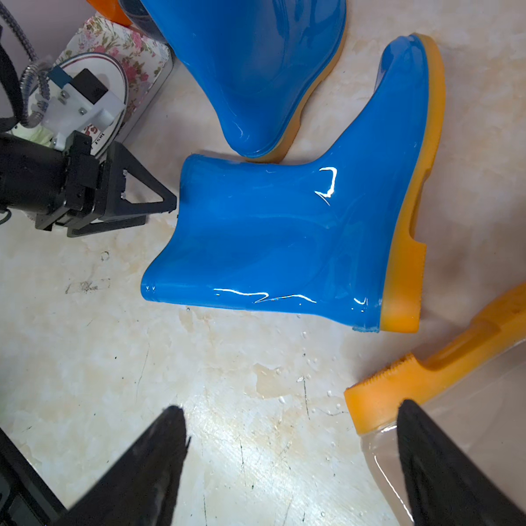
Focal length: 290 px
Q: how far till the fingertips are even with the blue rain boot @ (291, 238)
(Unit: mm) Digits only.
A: 190
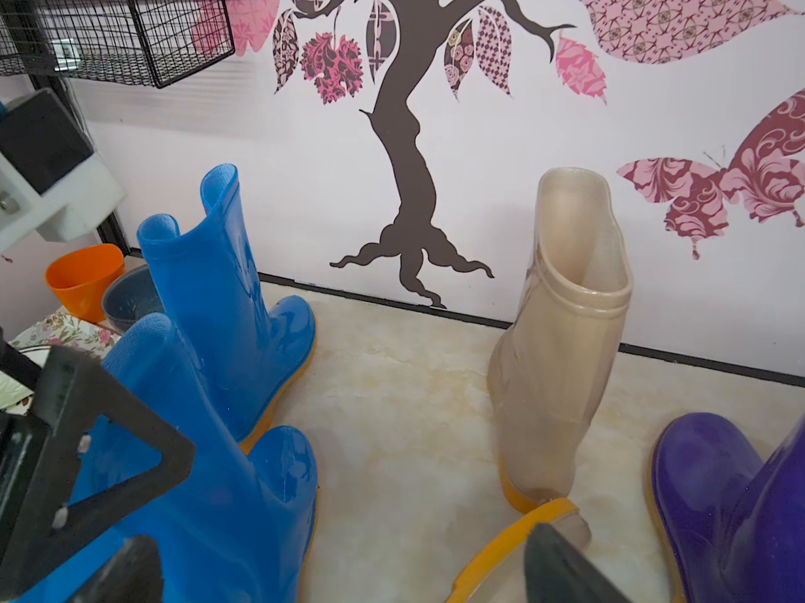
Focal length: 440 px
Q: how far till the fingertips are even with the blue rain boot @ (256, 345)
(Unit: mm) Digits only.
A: 340
